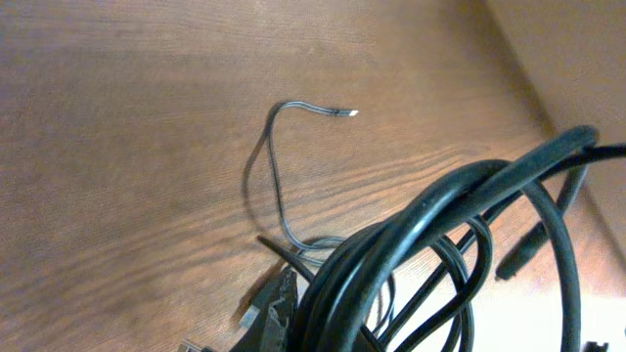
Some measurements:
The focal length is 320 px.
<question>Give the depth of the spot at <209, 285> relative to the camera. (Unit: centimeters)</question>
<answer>About 20.2 cm.</answer>
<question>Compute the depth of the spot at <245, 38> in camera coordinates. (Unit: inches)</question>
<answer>About 11.4 in.</answer>
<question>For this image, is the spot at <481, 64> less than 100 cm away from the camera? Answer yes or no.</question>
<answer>Yes.</answer>
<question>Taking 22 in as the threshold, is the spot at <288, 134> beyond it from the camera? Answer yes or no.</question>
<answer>No.</answer>
